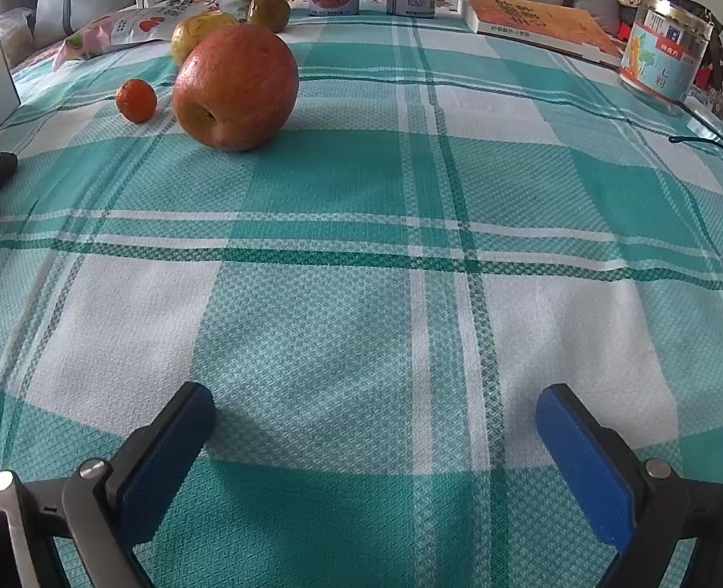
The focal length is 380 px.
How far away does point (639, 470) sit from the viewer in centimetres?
5.9

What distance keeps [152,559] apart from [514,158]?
0.241 m

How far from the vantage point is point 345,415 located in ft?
0.363

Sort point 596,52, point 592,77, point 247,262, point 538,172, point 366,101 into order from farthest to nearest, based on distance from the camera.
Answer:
1. point 596,52
2. point 592,77
3. point 366,101
4. point 538,172
5. point 247,262

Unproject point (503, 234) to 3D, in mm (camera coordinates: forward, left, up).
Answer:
(156, -62, 25)

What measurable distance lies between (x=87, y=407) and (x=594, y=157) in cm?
29.2

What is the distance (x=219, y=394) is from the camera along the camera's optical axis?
0.113m

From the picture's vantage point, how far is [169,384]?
11.4cm

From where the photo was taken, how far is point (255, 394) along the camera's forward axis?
0.114 m

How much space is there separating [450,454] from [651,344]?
0.322ft

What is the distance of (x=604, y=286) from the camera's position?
0.140 metres

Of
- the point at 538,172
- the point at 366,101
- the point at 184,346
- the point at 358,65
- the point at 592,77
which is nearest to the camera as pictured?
the point at 184,346

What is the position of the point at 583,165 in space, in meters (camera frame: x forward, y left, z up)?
(0.193, -0.134, 0.077)

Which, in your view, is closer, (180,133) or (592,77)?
(180,133)

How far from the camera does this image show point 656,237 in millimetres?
159

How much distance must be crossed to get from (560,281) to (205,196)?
0.164 metres

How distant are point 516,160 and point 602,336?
11.2cm

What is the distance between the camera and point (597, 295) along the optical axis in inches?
5.41

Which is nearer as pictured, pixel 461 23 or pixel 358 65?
pixel 358 65

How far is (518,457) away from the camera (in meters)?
0.102

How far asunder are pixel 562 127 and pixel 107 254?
28.3cm

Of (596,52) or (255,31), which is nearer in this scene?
(255,31)

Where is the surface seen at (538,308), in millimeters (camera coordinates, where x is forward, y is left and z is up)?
(134, -67, -6)
